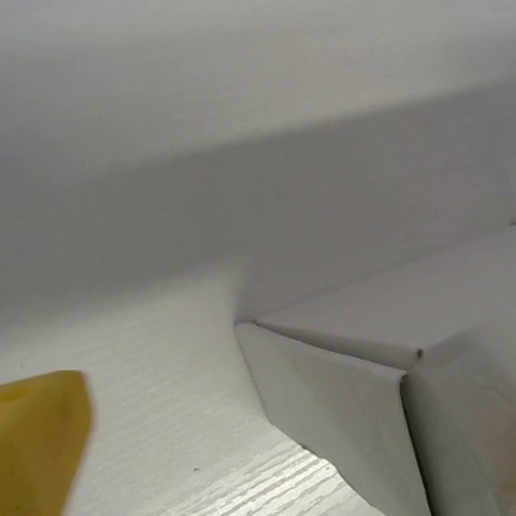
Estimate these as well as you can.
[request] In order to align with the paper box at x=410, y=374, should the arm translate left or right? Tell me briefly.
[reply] Right for the paper box.
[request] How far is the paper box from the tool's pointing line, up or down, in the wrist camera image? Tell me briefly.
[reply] Jog 1.2 centimeters up.
